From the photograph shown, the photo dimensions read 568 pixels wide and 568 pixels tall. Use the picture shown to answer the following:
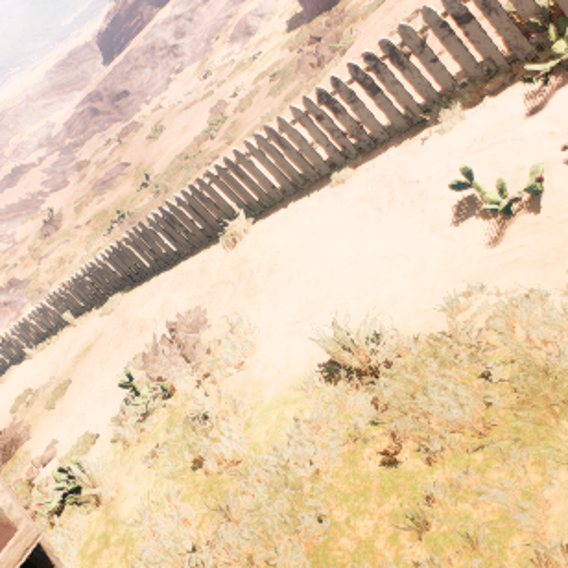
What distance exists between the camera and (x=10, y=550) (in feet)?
12.0

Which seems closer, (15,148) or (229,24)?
(229,24)

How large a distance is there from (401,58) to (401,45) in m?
0.13

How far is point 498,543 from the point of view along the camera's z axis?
2689mm

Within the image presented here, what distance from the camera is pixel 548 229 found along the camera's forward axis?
409 centimetres

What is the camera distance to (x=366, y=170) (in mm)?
7278

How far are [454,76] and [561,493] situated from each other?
5379 millimetres

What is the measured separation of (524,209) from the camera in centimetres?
443

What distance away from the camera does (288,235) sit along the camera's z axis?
753cm

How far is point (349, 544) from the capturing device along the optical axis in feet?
10.5

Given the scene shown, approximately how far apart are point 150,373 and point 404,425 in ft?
12.5

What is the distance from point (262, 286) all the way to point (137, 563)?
3.53 meters

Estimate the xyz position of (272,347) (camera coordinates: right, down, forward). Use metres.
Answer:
(-0.15, 0.58, 5.48)

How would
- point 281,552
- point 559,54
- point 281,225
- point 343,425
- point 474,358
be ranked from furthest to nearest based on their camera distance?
point 281,225
point 559,54
point 343,425
point 474,358
point 281,552

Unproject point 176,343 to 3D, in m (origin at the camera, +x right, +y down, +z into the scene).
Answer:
(-1.28, 0.70, 6.72)

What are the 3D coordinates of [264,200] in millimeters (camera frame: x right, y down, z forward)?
(-361, -1278, 9088)

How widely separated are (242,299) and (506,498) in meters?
4.54

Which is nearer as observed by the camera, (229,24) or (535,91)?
(535,91)

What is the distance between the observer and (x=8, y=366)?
15.6m

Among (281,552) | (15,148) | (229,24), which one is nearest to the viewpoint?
(281,552)

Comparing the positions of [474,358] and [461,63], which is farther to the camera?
[461,63]

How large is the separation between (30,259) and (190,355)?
2155 centimetres

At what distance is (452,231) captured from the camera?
4870 mm
